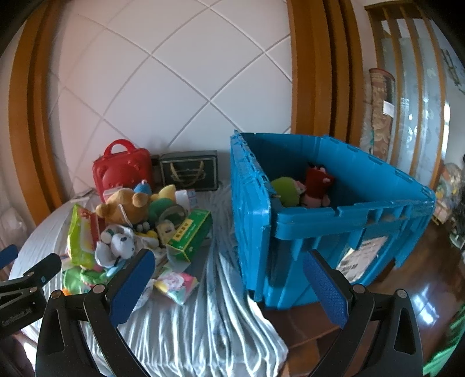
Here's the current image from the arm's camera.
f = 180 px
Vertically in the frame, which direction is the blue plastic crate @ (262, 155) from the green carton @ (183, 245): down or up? Up
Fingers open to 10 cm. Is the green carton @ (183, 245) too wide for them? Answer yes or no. No
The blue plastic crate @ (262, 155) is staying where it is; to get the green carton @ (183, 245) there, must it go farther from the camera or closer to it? Farther
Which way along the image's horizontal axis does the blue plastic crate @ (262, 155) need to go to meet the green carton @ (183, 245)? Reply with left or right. Left
